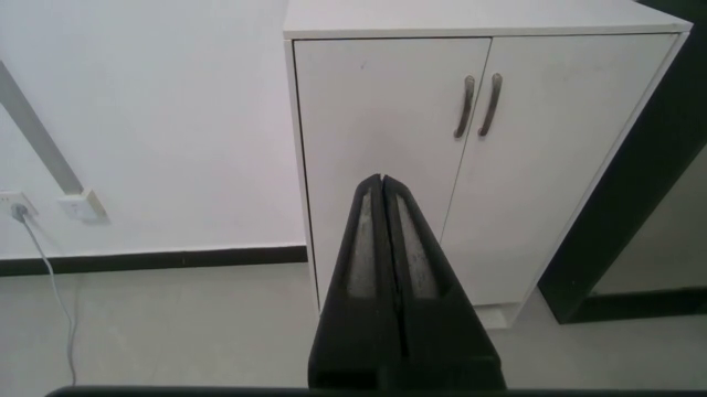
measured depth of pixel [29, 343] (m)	0.899
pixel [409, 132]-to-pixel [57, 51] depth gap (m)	0.146
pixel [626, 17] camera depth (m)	0.450
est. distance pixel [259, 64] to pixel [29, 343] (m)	0.902
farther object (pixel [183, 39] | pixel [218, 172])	pixel [218, 172]
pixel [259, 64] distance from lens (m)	0.685
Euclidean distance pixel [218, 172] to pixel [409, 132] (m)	0.525
